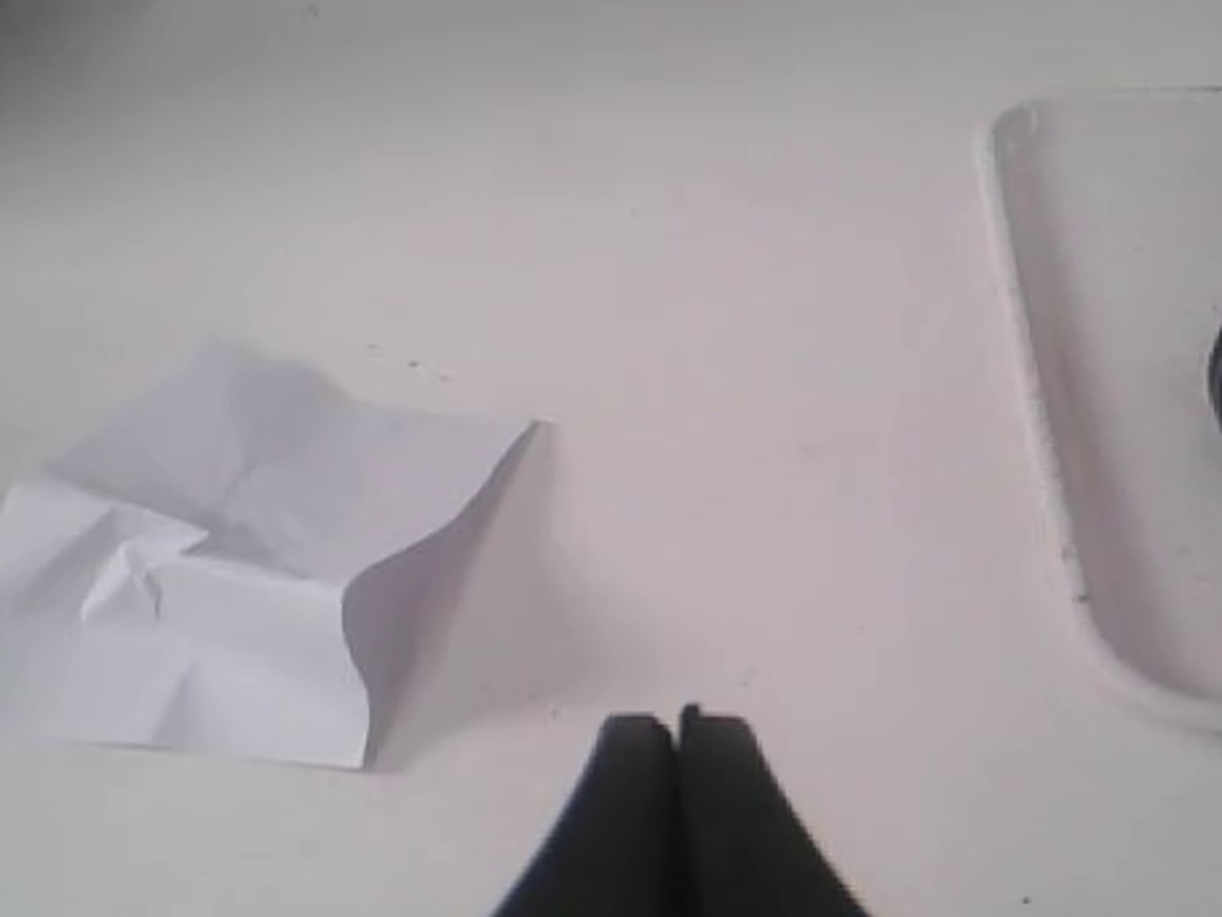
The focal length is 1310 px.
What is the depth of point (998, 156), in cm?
44.2
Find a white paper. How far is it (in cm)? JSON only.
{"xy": [209, 578], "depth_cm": 30.6}
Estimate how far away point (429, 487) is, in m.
0.35
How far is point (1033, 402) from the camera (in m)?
0.36
